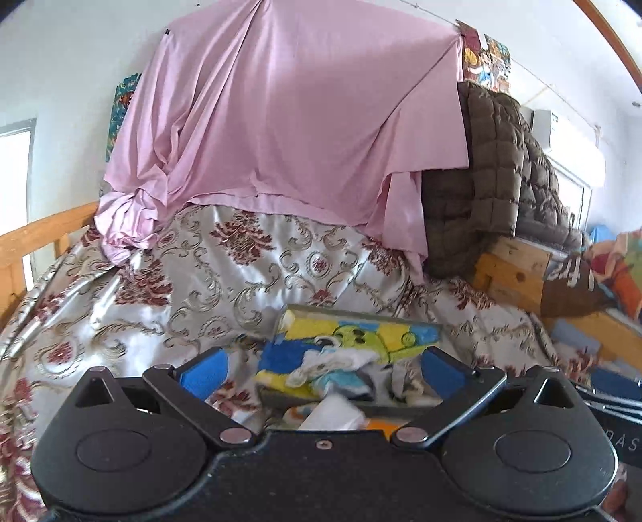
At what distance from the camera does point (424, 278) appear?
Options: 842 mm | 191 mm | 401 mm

842 mm

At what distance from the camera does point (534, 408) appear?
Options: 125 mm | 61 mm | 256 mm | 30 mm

61 mm

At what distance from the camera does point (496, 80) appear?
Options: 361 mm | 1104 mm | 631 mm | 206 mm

1104 mm

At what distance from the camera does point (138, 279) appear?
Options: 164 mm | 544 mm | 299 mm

544 mm

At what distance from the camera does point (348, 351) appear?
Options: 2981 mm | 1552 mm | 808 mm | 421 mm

421 mm

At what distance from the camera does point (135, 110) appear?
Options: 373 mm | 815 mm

815 mm

